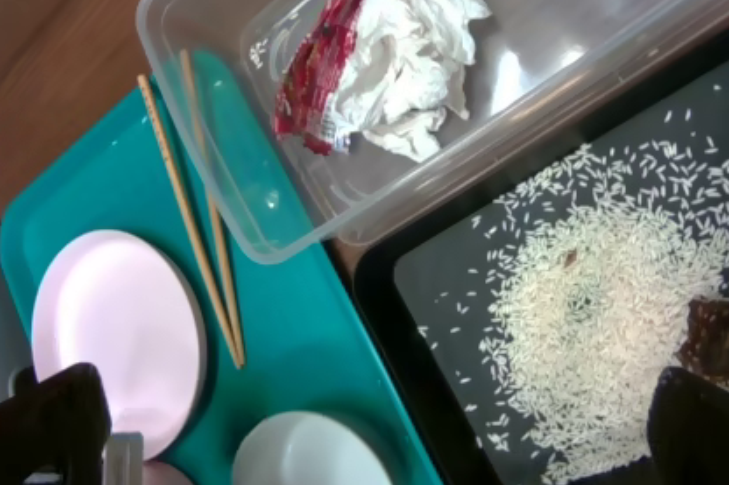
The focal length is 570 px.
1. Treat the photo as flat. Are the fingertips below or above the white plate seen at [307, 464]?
The fingertips appear above the white plate seen at [307, 464] in the photo.
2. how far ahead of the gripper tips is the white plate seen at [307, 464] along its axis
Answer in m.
Approx. 0.208 meters.
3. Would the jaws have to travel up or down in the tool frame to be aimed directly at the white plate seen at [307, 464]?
You'd move down.
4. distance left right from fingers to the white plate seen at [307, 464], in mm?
49 millimeters to the left, approximately.
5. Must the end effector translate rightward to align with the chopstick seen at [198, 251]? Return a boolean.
False
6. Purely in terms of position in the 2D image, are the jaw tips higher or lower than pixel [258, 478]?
In the 2D image, the jaw tips appear higher than pixel [258, 478].
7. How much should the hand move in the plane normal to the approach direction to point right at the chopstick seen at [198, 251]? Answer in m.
It's 0.136 meters to the left and 0.152 meters down.
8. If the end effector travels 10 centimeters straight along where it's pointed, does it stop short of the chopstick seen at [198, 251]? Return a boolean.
True
